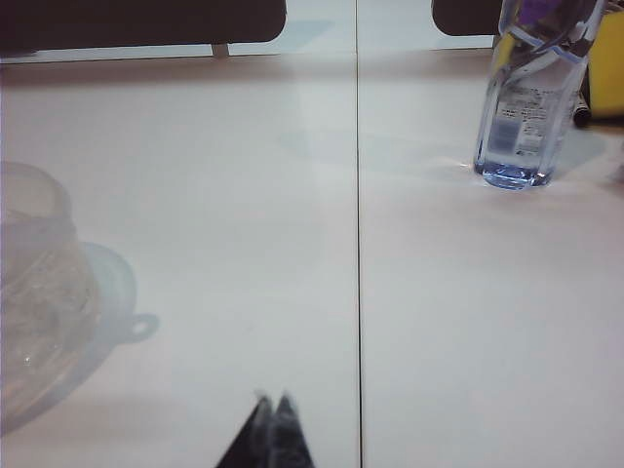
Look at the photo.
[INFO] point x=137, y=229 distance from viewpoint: 0.337 meters
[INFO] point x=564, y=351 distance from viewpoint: 0.234 meters
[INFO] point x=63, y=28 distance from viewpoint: 0.635 meters
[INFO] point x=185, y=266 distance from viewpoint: 0.301 meters
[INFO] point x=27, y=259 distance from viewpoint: 0.211 meters
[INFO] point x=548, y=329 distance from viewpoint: 0.246 meters
